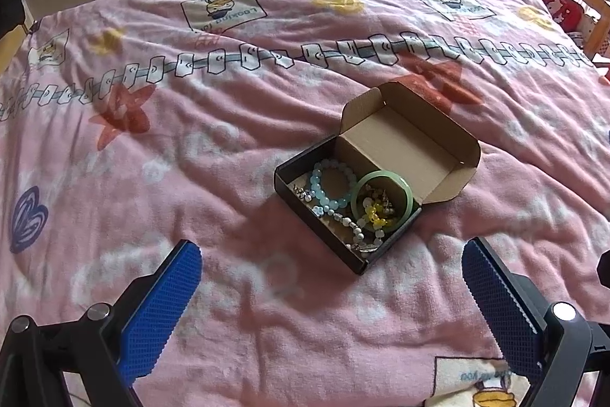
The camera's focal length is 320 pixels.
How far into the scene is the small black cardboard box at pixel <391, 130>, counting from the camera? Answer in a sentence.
In this image, the depth of the small black cardboard box at pixel <391, 130> is roughly 43.8cm.
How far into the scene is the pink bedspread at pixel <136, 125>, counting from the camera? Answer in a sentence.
In this image, the depth of the pink bedspread at pixel <136, 125> is roughly 46.0cm.
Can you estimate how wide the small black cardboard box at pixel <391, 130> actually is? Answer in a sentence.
To fit around the small black cardboard box at pixel <391, 130>, the fingers should spread 15.0cm.
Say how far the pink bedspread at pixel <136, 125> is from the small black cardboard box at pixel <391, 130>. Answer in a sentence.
distance from the pink bedspread at pixel <136, 125> to the small black cardboard box at pixel <391, 130> is roughly 39.9cm
